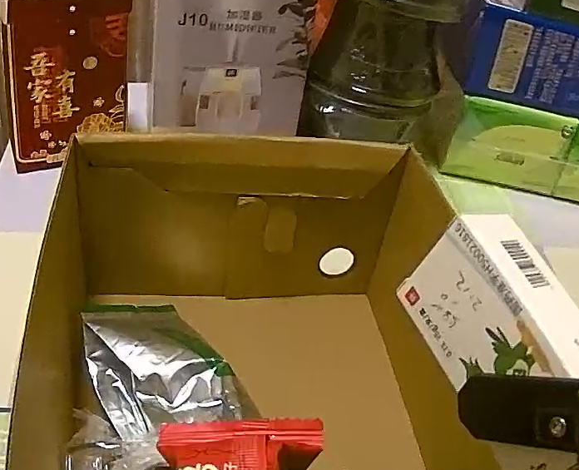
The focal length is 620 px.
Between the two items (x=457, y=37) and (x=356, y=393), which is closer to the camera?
(x=356, y=393)

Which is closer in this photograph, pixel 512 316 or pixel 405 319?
pixel 512 316

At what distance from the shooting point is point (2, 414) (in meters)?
0.332

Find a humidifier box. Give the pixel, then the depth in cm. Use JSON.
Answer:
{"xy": [230, 45], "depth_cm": 50.6}

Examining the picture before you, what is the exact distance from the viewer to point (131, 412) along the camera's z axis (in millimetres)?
314

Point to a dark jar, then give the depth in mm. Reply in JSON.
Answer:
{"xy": [387, 20], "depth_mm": 511}

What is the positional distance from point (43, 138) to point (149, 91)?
0.330 ft

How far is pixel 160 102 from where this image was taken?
52.8 centimetres

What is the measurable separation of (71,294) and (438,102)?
1.446 ft

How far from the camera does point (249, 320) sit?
1.398 ft

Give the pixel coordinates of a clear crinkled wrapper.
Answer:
(101, 468)

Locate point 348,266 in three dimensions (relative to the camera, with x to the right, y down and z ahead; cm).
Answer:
(4.2, 2.2, 44.1)

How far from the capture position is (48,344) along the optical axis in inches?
10.19

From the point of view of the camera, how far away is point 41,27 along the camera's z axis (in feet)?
1.465

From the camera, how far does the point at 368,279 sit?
45.2 cm

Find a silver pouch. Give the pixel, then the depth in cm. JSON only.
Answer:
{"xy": [145, 360], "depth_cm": 32.9}

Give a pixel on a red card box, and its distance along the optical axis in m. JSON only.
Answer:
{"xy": [67, 78], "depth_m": 0.484}

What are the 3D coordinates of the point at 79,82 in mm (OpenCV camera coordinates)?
(-173, -132, 492)

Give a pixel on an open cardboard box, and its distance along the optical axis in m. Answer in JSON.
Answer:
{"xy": [47, 268], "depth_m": 0.265}

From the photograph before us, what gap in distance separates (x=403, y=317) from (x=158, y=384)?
16.7 cm

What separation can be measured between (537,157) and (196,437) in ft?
1.820

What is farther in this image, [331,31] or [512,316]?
[331,31]

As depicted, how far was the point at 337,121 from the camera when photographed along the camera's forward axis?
0.553 metres
